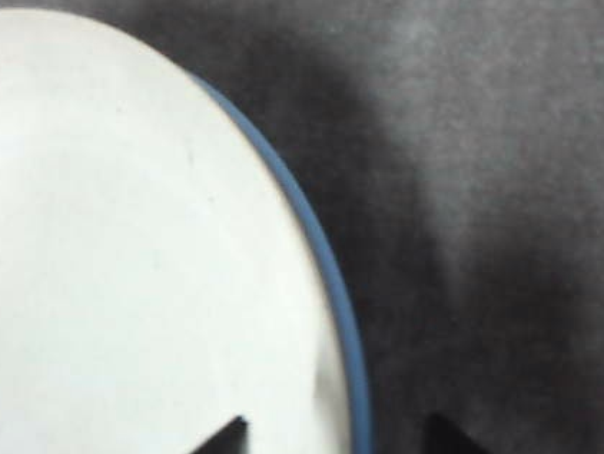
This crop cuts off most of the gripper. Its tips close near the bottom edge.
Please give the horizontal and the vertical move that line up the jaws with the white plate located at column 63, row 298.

To face the white plate located at column 63, row 298 head-on, the hand should translate 7.4 cm to the left and 0.4 cm up.

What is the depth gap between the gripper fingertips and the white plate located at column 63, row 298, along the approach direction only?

In the gripper's forward direction, the gap from the tips to the white plate located at column 63, row 298 measures 5.8 cm.

